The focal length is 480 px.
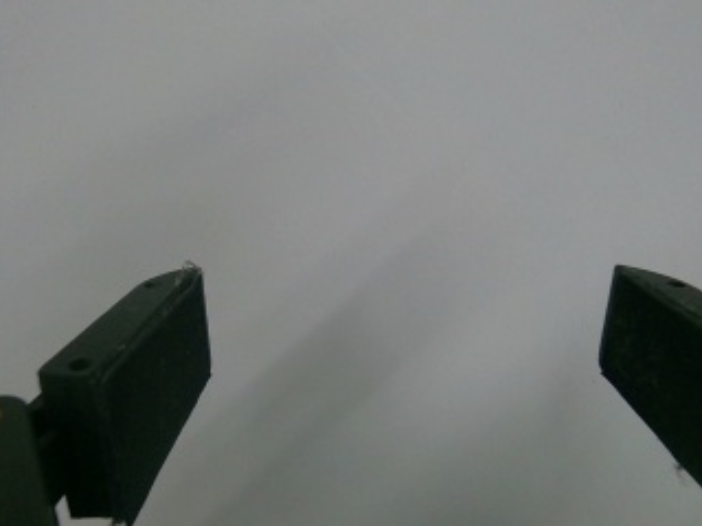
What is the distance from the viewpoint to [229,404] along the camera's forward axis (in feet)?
0.47

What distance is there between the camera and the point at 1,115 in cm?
18.2

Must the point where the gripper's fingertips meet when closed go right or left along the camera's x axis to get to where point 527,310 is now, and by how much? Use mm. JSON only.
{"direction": "right", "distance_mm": 48}

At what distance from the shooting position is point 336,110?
184mm

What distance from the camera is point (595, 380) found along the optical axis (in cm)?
14.7

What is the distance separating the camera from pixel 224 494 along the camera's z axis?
136mm

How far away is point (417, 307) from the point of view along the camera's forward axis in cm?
15.5

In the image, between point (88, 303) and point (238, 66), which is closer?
point (88, 303)

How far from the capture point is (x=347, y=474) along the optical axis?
137mm

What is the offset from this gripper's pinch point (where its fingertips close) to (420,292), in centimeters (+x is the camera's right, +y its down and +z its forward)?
(1.3, 0.2, 4.4)

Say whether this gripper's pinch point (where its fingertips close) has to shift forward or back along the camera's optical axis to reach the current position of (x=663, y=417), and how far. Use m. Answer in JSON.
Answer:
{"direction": "back", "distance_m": 0.031}

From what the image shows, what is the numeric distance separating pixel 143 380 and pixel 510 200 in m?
0.14

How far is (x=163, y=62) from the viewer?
192 millimetres

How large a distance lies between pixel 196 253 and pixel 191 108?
61mm

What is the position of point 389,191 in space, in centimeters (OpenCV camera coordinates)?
(1.4, -2.6, 17.1)

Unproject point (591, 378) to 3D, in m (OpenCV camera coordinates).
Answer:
(0.075, 0.036, 0.147)

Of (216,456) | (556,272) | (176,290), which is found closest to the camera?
(176,290)

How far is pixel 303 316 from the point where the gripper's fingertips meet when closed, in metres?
0.05

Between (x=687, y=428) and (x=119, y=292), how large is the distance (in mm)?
156

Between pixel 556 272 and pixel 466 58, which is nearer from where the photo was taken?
pixel 556 272

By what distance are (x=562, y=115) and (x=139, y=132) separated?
0.16m

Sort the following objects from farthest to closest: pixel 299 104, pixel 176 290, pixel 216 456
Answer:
pixel 299 104
pixel 216 456
pixel 176 290

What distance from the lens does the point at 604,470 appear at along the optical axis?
138mm

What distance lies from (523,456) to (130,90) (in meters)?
0.19

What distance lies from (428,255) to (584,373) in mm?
61

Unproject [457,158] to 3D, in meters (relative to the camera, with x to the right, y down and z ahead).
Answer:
(0.039, -0.039, 0.176)
